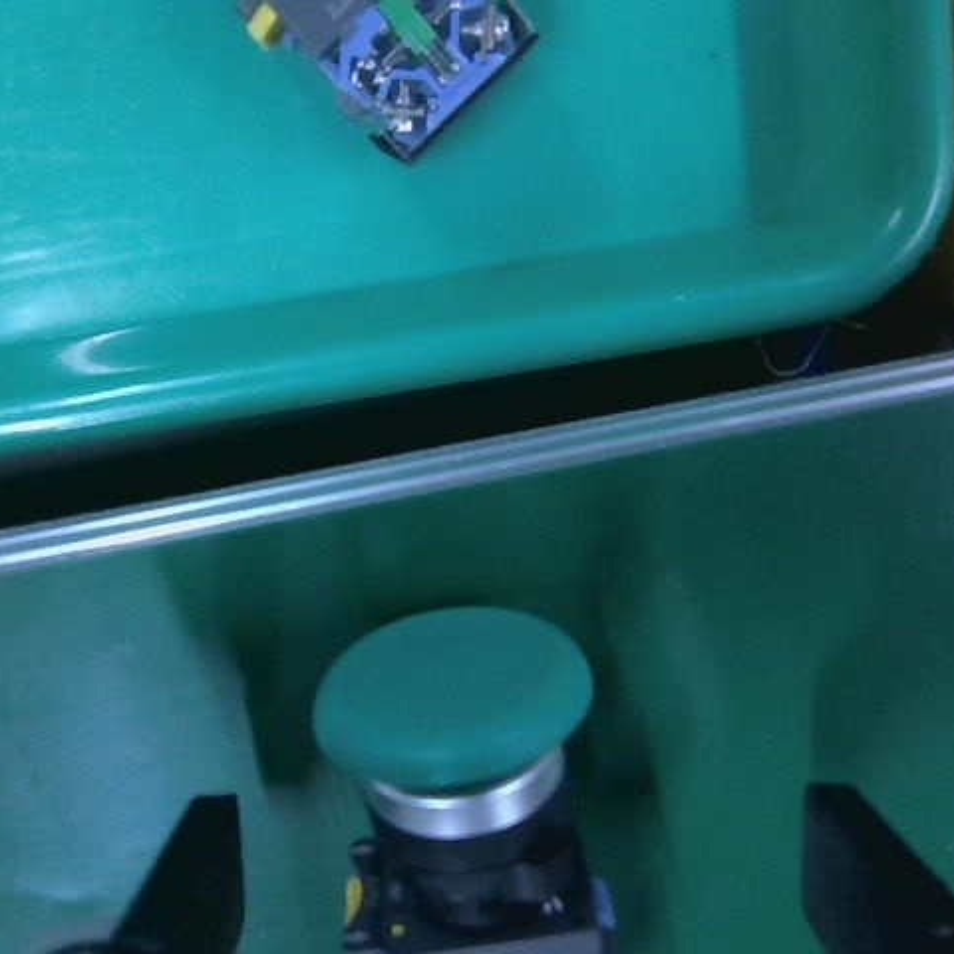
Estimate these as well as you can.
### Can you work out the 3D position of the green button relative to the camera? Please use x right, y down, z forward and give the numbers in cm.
(0.0, 3.2, 13.1)

